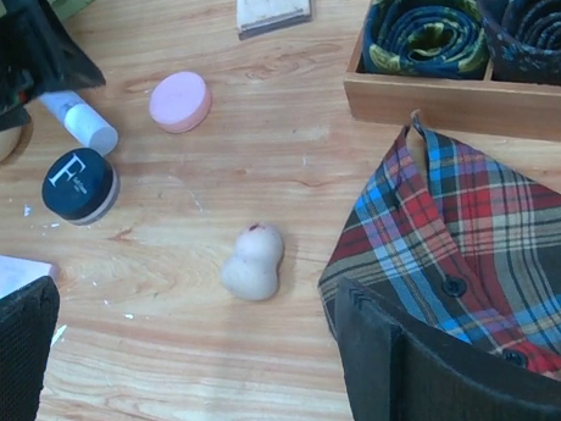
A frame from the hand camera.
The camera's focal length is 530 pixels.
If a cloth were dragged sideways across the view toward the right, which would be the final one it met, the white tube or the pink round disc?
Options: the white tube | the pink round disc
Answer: the pink round disc
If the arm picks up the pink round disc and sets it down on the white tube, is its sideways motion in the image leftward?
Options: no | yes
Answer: yes
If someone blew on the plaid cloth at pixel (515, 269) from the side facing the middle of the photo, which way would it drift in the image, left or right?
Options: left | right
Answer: right
